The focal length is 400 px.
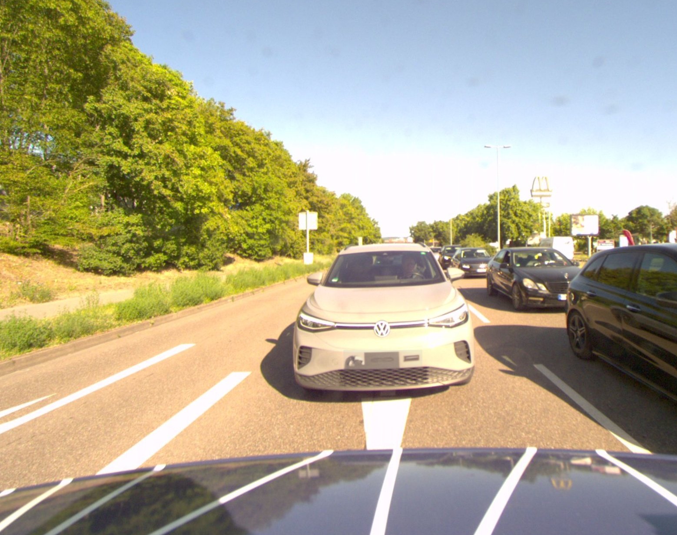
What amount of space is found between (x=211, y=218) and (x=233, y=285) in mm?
7482

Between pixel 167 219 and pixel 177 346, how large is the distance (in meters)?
11.5

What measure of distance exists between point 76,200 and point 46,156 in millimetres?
2213

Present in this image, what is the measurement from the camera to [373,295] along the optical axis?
4.70 metres

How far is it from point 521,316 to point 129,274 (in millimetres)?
14668

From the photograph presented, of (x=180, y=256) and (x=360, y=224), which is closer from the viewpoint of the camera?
(x=180, y=256)

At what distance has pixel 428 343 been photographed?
3.60 metres

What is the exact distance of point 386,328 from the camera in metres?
3.76

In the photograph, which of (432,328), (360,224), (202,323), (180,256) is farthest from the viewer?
(360,224)

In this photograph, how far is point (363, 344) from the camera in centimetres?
364

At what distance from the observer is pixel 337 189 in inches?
3127

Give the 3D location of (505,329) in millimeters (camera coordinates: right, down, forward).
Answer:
(3365, 1226, 7480)

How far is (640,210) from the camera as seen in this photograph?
186 feet

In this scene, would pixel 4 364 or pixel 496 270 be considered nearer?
pixel 4 364

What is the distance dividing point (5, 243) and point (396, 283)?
588 inches

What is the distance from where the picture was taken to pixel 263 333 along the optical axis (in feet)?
28.2

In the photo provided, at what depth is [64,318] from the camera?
9.83 metres

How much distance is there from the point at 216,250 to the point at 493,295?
50.8ft

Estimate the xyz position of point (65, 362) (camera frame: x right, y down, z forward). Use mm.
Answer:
(-4279, 1505, 7241)

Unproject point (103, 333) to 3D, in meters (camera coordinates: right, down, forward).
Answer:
(-4.21, 1.18, 8.15)

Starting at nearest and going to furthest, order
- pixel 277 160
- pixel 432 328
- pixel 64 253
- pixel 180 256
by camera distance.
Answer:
pixel 432 328 < pixel 64 253 < pixel 180 256 < pixel 277 160

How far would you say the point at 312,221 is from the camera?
28.4 m

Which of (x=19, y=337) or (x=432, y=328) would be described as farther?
(x=19, y=337)
